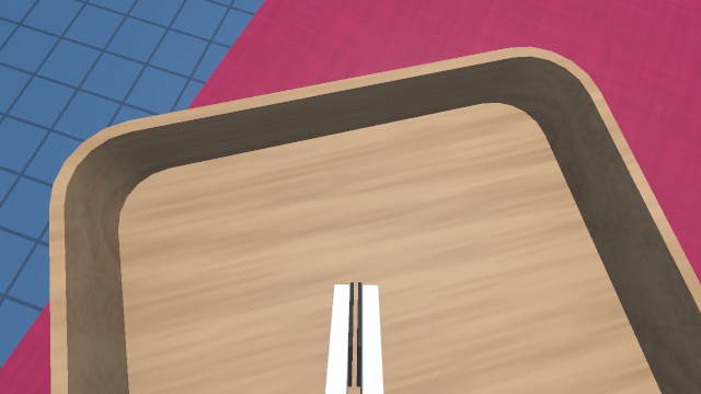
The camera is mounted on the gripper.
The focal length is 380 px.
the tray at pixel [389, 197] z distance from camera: 17.6 cm
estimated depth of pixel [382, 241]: 17.0 cm
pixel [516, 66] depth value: 16.6 cm
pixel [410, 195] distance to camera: 17.7 cm
